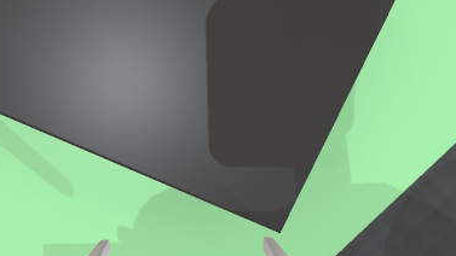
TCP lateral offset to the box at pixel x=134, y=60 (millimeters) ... 12 to the left
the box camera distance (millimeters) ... 110
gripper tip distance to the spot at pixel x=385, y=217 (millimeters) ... 66
